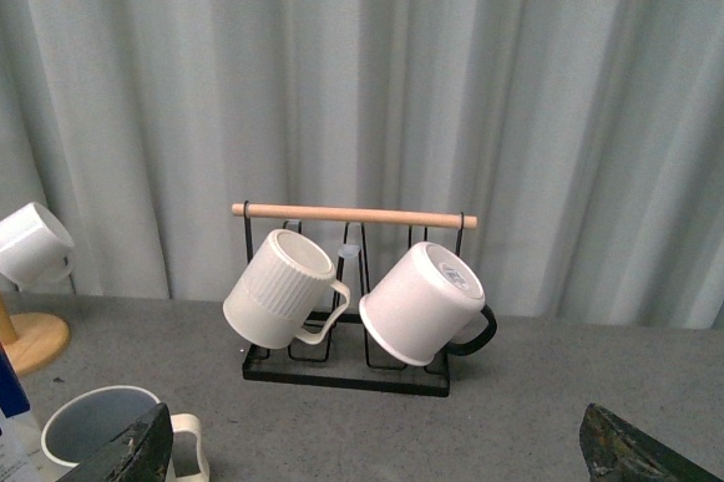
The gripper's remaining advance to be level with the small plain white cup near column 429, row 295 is 0.309 m.
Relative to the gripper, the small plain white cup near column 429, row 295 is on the right.
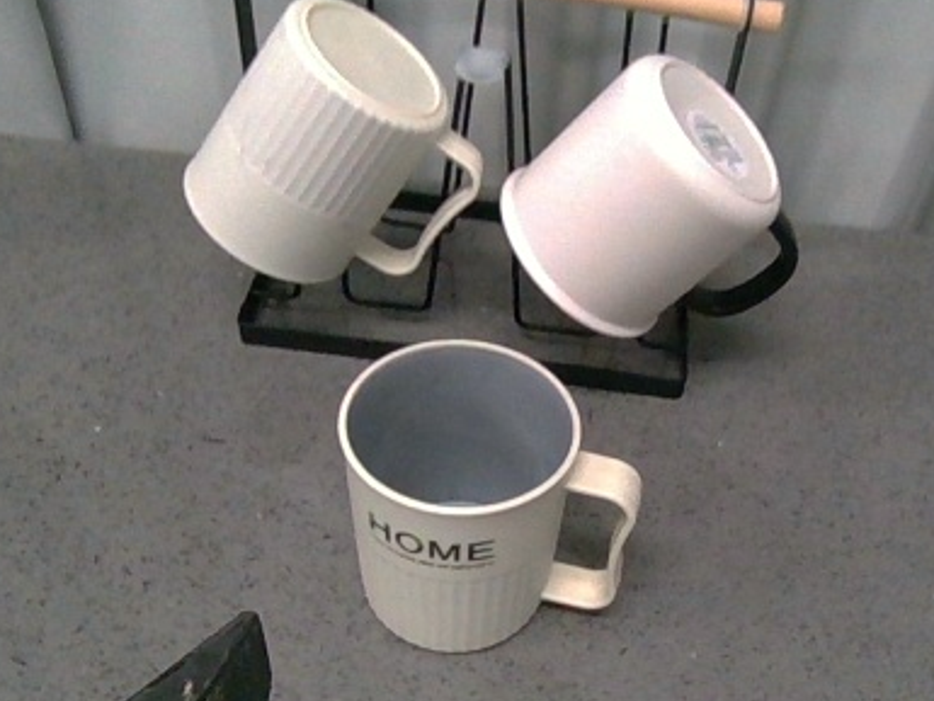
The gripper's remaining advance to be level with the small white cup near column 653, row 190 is 0.296 m.
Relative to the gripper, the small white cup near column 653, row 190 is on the right.
